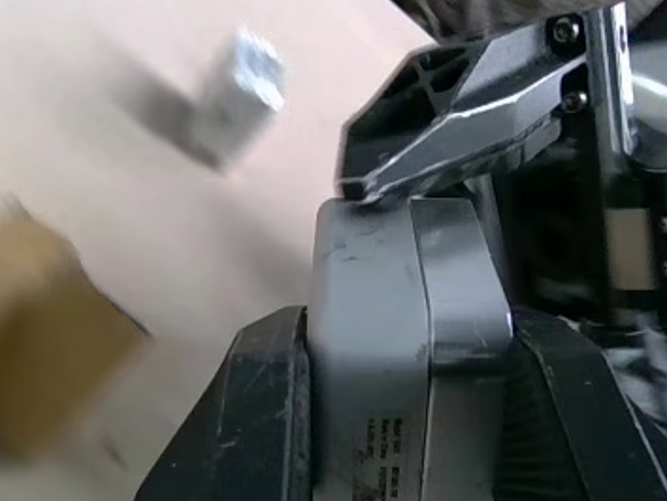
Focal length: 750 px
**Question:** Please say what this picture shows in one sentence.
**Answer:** A grey and black robot gripper is seen close up over a pale surface, with a blurry brown object and a blurry silvery block nearby.

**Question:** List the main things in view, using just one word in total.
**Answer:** Gripper

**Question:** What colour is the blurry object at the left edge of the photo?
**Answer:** The blurry object at the left edge is brown.

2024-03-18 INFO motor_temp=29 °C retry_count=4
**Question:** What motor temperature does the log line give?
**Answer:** 29 °C

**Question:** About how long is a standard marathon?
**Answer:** A standard marathon is about 42.2 kilometres long.

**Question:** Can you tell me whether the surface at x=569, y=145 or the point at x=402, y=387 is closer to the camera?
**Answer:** point at x=402, y=387

